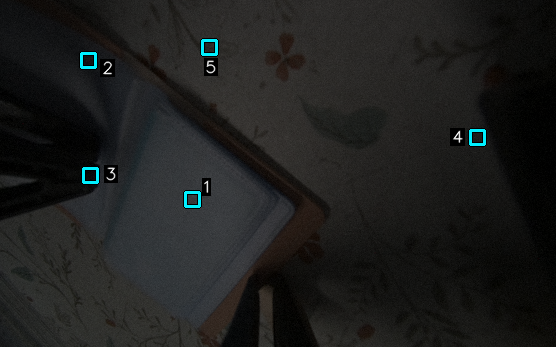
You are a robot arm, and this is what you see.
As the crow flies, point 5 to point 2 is 5.8 cm.
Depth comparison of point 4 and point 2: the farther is point 2.
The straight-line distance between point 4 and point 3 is 14.0 cm.
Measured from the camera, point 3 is 8.2 cm away.
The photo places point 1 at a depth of 8.6 cm.
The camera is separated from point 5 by 7.2 cm.
